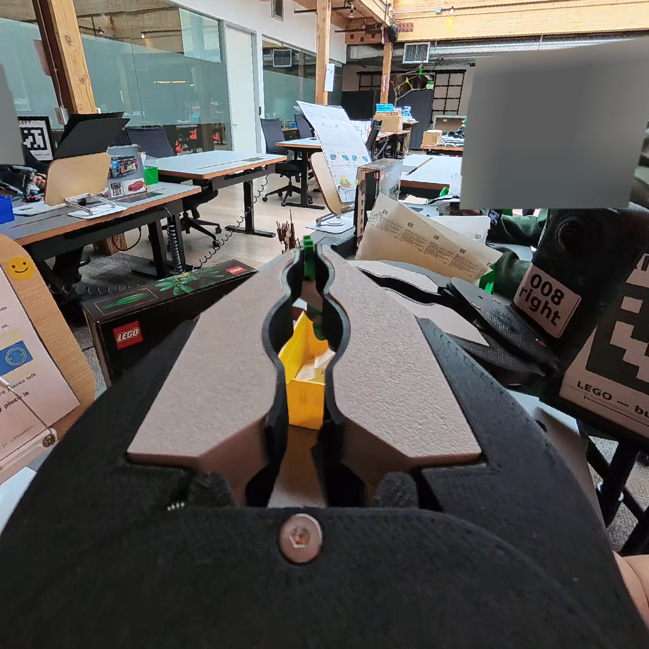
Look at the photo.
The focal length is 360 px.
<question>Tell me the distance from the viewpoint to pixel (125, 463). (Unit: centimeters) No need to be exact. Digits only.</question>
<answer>7</answer>
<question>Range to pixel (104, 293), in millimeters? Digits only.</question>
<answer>2434</answer>
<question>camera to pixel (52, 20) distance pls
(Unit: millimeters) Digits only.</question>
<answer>2101</answer>
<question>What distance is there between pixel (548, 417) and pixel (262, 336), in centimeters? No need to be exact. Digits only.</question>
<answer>68</answer>
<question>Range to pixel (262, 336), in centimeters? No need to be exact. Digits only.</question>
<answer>9</answer>
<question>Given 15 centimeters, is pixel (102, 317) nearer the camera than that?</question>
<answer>no</answer>
